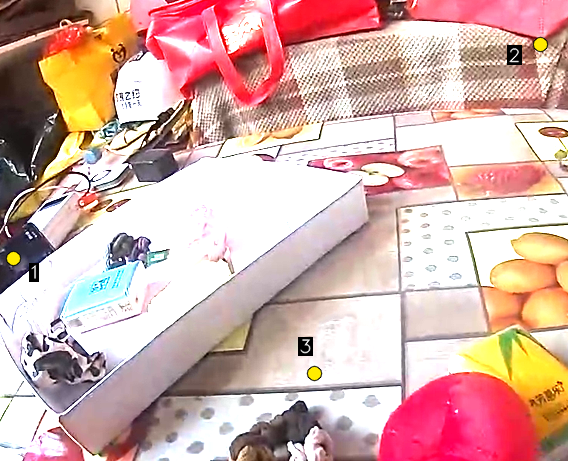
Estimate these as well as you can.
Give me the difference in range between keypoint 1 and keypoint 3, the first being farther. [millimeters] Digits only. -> 201
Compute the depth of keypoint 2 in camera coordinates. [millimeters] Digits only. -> 585
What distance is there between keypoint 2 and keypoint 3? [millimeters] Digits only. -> 616
